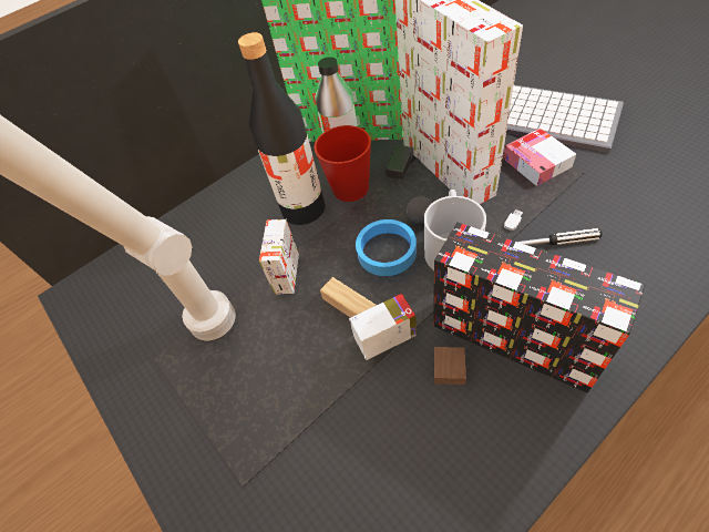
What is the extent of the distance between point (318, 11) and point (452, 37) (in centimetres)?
23.4

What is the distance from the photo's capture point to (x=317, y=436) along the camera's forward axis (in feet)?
1.93

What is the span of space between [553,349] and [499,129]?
0.31 m

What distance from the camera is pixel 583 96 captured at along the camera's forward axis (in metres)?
0.87

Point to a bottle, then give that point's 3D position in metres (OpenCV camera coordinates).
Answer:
(281, 139), at (-0.100, -0.174, 0.656)

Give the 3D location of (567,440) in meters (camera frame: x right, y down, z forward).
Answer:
(0.245, 0.201, 0.549)

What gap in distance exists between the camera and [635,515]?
1.29 m

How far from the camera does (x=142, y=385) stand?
0.66 m

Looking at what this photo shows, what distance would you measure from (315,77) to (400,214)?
27.5cm

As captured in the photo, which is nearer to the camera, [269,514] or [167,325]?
[269,514]

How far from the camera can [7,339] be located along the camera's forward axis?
1914 millimetres

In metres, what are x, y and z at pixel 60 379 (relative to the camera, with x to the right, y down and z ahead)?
(-1.093, 0.422, 1.774)

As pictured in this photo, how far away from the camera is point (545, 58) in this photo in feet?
3.22

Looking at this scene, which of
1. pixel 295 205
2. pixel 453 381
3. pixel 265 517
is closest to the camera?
pixel 265 517

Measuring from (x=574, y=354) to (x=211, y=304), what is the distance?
0.46 m

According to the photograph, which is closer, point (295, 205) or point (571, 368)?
point (571, 368)

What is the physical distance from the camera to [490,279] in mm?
506

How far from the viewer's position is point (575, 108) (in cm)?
85.7

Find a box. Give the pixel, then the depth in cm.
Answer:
(532, 305), 49.9 cm
